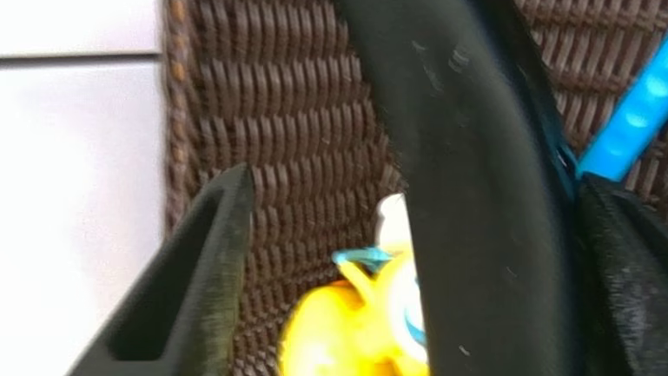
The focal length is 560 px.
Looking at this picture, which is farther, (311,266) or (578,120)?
(311,266)

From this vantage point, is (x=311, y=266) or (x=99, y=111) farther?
(x=311, y=266)

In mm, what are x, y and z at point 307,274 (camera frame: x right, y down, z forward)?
(-12, 41, 267)

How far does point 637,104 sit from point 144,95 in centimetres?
16.8

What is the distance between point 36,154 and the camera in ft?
0.612

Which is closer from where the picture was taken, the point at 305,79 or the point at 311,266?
the point at 305,79

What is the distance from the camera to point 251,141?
0.221 meters

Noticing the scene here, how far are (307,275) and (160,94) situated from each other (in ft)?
0.352

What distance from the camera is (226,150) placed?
215 millimetres

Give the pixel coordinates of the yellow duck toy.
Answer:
(340, 342)

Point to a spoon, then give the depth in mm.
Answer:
(653, 95), 170 mm

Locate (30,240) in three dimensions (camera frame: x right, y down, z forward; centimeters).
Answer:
(-10.2, 1.8, 19.5)

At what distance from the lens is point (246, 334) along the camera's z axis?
0.848 ft

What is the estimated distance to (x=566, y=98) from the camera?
19.9 centimetres

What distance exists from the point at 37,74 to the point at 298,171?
0.327ft

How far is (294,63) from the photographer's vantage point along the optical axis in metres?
0.222

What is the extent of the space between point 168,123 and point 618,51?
15.9 cm

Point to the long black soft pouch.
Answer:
[470, 240]

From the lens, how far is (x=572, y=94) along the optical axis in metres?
0.198

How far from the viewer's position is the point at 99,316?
0.225 meters
